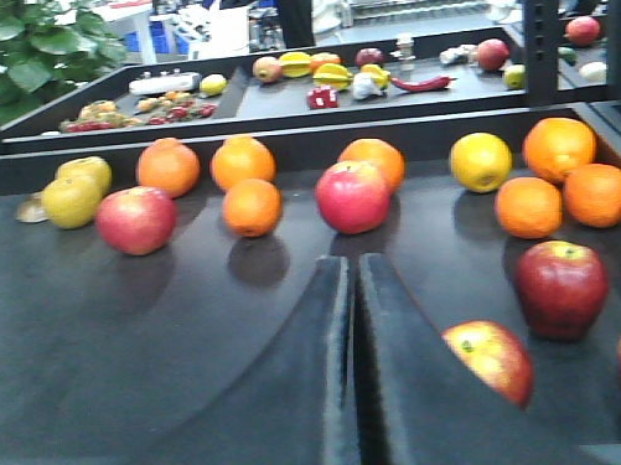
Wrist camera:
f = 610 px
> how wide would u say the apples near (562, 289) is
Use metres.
Just about 0.075 metres.
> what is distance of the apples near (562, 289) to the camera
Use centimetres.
I'd say 51.8 centimetres.
